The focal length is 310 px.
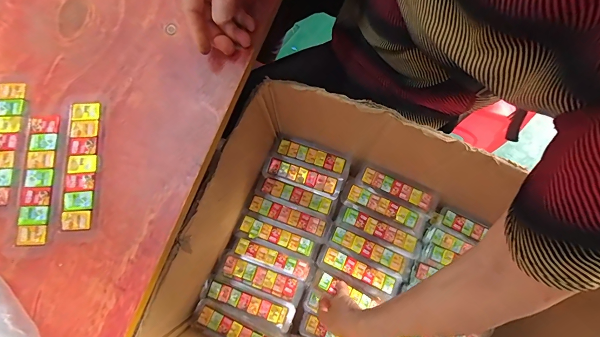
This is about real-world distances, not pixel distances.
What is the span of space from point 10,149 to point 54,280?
13.0 cm

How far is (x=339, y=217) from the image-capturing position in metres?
0.569

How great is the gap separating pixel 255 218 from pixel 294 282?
122mm

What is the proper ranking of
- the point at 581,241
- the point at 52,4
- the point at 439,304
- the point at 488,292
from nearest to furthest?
the point at 581,241 < the point at 488,292 < the point at 439,304 < the point at 52,4

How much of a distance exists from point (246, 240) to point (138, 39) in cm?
33.5

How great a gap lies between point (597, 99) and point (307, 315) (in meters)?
0.499

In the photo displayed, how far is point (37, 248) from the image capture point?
0.901 feet

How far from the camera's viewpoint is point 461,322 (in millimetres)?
278

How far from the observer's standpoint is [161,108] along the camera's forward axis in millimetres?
304

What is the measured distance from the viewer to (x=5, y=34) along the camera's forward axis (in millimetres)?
325

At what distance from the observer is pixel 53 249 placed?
276 millimetres

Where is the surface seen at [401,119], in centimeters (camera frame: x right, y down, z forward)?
(11.9, -5.7, 36.2)

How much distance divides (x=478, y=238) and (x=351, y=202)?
235 mm

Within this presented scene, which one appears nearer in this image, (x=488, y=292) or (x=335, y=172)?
(x=488, y=292)

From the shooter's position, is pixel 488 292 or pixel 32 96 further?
pixel 32 96

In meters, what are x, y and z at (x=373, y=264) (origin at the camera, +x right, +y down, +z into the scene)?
(0.122, 0.159, 0.510)

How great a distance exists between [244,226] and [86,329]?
274 millimetres

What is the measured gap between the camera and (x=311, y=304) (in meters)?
0.536

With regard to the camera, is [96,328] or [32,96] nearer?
[96,328]

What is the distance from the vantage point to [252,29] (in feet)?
1.021

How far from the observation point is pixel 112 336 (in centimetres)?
26.3

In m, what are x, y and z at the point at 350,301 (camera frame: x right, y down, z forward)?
(0.070, 0.183, 0.425)

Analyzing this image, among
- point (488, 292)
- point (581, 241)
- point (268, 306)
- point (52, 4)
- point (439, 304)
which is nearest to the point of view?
point (581, 241)
